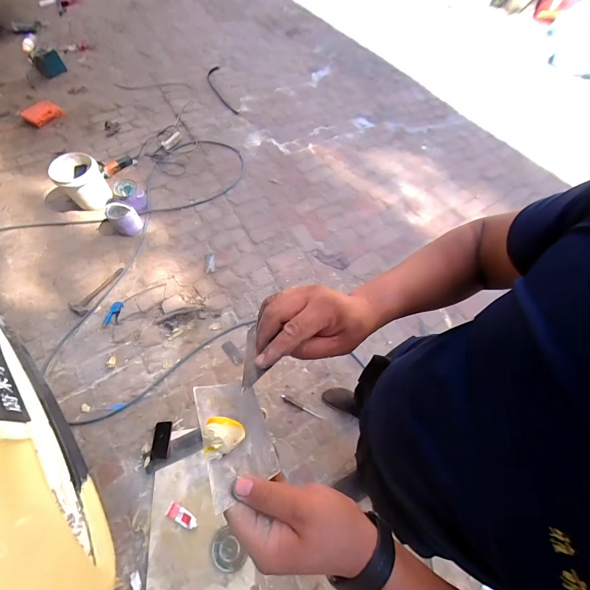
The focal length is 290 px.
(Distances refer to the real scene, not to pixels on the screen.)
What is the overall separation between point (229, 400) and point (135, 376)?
1.320 meters

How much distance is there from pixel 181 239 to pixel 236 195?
46.5 cm

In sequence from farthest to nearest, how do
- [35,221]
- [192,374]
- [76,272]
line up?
[35,221] → [76,272] → [192,374]

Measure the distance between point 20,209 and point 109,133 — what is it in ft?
2.775

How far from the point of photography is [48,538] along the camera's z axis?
77.1cm

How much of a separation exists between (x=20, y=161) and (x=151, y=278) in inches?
53.86

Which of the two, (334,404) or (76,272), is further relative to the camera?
(76,272)

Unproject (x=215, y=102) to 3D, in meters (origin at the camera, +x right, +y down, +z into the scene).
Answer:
(-0.654, -1.590, 2.418)

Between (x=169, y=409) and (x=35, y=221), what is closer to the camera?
(x=169, y=409)

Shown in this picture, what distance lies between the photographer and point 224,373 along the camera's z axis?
58.00 inches

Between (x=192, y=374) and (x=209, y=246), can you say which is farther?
(x=209, y=246)

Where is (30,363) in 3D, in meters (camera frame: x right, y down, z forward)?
(-1.026, 0.267, 1.131)

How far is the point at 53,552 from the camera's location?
0.767 meters

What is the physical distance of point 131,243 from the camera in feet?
5.761

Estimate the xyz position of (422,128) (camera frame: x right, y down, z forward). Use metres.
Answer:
(1.032, -1.350, 2.363)

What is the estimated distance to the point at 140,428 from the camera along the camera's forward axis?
1.341 metres

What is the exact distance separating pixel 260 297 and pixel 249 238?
0.398 m

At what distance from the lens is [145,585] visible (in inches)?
42.35

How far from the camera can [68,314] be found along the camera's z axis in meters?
1.533

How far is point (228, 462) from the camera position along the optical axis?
0.294 m

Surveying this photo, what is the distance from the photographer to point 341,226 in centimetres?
191.2

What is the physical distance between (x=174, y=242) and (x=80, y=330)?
690mm

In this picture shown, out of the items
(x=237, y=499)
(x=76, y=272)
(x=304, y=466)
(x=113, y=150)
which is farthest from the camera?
(x=113, y=150)
